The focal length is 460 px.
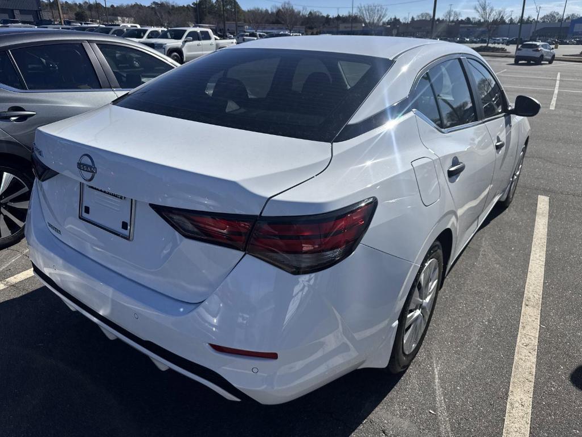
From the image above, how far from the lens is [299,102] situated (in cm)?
224

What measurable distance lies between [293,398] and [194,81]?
1828mm

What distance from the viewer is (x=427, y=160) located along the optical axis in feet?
7.29

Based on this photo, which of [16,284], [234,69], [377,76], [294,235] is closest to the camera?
[294,235]

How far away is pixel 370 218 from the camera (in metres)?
1.73

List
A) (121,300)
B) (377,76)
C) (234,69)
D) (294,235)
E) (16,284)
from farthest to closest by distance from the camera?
1. (16,284)
2. (234,69)
3. (377,76)
4. (121,300)
5. (294,235)

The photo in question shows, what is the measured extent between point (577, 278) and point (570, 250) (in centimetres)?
55

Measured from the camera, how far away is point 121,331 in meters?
1.98

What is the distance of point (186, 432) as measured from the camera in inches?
83.5

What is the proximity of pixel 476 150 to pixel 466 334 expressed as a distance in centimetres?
116

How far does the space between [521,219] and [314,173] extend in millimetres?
3728

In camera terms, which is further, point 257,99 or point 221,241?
point 257,99

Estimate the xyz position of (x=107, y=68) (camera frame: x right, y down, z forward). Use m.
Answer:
(-1.76, -1.45, 4.39)

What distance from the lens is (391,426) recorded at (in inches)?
85.5

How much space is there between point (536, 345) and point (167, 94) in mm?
2619

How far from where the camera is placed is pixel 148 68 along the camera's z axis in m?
4.86

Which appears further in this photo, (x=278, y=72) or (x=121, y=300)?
(x=278, y=72)

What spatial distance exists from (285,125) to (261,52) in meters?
1.03

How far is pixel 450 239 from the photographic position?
2627 millimetres

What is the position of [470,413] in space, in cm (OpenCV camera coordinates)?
(89, 96, 225)

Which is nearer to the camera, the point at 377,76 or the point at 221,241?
the point at 221,241

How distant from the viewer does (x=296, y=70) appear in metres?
2.57

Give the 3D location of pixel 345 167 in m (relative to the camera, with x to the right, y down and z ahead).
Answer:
(0.21, -0.20, 1.78)
